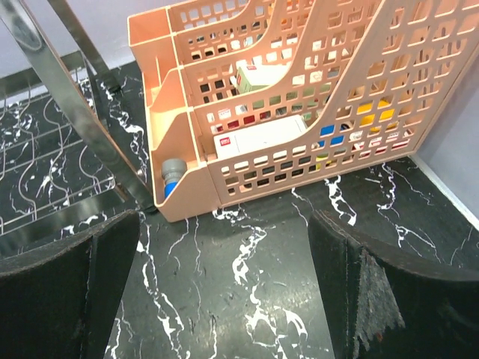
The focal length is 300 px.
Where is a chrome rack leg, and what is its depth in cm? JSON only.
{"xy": [16, 14], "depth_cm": 20.5}
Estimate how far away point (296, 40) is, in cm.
38.2
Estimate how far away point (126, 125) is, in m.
0.455
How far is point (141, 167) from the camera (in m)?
0.406
